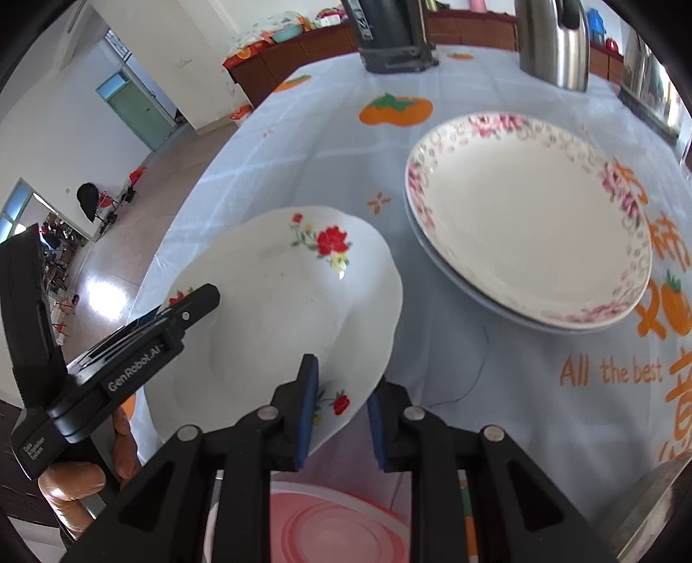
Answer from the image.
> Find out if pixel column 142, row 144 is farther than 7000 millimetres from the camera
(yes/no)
No
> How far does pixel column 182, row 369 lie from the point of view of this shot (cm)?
15.3
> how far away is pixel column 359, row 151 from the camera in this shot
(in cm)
22.6
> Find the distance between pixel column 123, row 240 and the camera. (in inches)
99.4
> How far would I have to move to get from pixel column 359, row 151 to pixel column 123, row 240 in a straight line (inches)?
143.8
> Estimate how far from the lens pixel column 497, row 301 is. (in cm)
10.1
